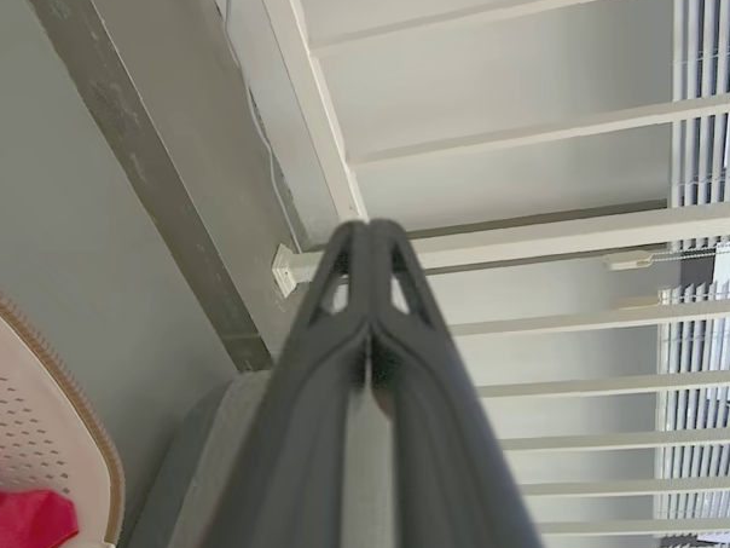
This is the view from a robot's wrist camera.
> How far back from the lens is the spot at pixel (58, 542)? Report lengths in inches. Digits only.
19.6
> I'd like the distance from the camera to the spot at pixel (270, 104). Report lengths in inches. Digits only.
40.5
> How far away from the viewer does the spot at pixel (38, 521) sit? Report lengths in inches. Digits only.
19.4
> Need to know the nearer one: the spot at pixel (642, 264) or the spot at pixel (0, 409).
spot at pixel (0, 409)
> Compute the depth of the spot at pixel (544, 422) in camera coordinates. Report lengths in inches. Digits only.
52.2
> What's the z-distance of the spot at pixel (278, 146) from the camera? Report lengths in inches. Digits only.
42.5
